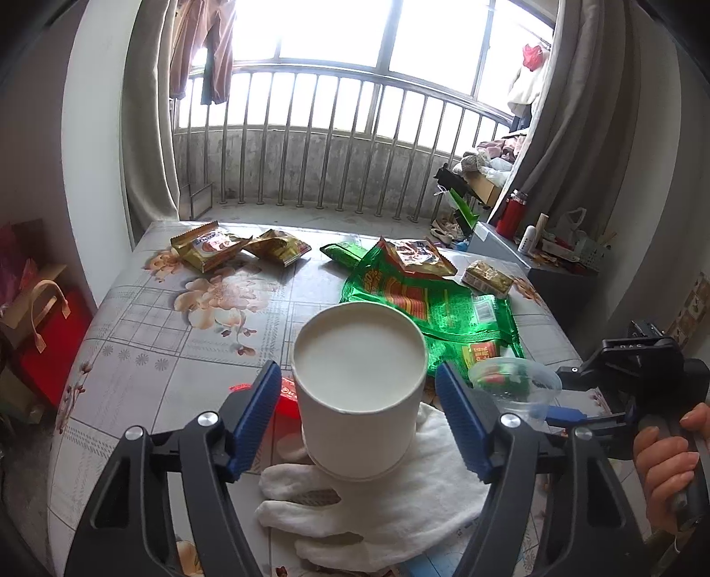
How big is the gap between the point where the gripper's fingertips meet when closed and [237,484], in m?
0.122

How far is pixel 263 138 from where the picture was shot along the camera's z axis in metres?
1.587

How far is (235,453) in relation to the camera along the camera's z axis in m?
0.067

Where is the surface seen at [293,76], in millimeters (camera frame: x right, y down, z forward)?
(-409, -1470, 1324)

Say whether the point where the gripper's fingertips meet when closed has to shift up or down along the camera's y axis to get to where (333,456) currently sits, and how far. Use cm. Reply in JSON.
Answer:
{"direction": "down", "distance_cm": 3.9}

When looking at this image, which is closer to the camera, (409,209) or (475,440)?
(475,440)

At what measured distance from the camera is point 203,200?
155.1 cm

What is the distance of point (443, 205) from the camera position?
6.594ft

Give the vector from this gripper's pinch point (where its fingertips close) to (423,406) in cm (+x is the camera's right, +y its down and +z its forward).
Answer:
(5.0, 4.3, 5.3)

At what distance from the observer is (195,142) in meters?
1.495

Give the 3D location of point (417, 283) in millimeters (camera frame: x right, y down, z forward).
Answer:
(84, -21, 358)

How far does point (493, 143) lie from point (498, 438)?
1.697m

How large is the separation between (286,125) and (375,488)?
77.80 inches

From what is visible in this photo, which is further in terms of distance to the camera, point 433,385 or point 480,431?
point 433,385

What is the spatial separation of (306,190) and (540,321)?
6.051 ft

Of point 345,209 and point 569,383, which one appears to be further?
point 345,209

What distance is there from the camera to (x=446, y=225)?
77.59 inches

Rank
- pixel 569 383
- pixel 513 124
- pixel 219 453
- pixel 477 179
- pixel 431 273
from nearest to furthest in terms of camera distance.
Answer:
pixel 219 453, pixel 569 383, pixel 431 273, pixel 477 179, pixel 513 124

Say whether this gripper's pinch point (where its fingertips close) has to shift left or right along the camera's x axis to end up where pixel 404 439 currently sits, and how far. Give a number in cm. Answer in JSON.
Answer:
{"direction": "right", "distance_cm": 2.3}

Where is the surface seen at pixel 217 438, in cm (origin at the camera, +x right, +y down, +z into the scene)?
(-4.3, 4.3, 6.9)

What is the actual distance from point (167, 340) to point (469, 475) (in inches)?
11.22

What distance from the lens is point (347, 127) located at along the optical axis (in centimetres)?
160.7

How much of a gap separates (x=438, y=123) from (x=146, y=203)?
185.1 centimetres

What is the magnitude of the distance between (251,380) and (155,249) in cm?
30.6

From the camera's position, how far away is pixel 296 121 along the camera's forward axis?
1.542 m

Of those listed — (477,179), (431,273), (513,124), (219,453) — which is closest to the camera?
(219,453)

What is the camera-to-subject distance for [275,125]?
1.543m
